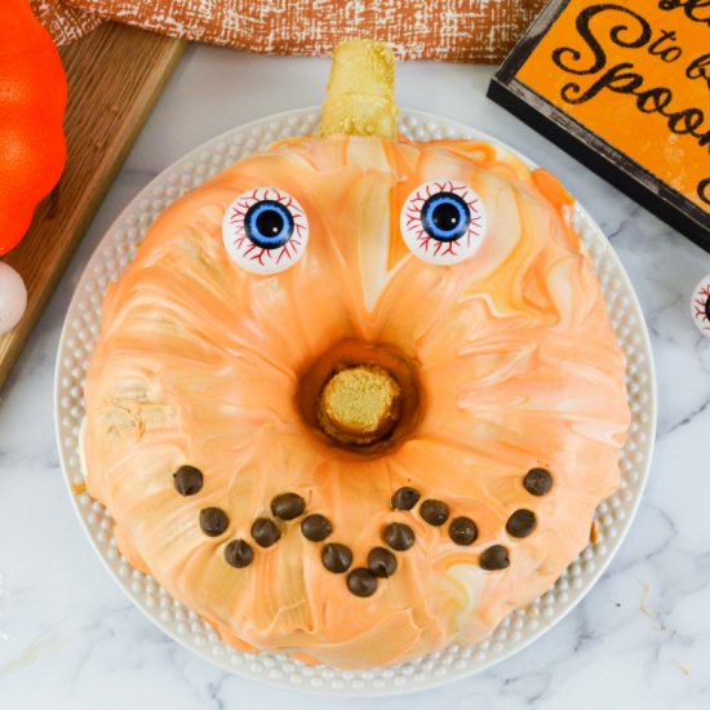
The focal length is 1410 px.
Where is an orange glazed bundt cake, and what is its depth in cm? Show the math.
Position in the image: (358, 387)
Endpoints: (260, 646), (451, 145)
Apparent size = √((451 − 260)² + (646 − 145)²) = 536 px
Real size ≈ 23.7 cm
Depth = focal length × real size / apparent size = 1410 × 23.7 / 536 = 62.3 cm
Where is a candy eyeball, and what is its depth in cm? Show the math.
Position in the image: (443, 222)
Endpoints: (426, 261), (461, 182)
Apparent size = √((461 − 426)² + (261 − 182)²) = 86 px
Real size ≈ 3.7 cm
Depth = focal length × real size / apparent size = 1410 × 3.7 / 86 = 60.7 cm
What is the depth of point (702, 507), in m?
0.77
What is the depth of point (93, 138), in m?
0.75
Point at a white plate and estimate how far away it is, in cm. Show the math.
Position in the image: (288, 666)
Endpoints: (76, 289), (598, 573)
Apparent size = √((598 − 76)² + (573 − 289)²) = 594 px
Real size ≈ 30.4 cm
Depth = focal length × real size / apparent size = 1410 × 30.4 / 594 = 72.2 cm
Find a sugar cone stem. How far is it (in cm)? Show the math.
Position in the image: (360, 91)
Endpoints: (355, 134), (367, 40)
Apparent size = √((367 − 355)² + (134 − 40)²) = 95 px
Real size ≈ 4.6 cm
Depth = focal length × real size / apparent size = 1410 × 4.6 / 95 = 68.3 cm
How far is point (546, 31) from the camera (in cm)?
72.9
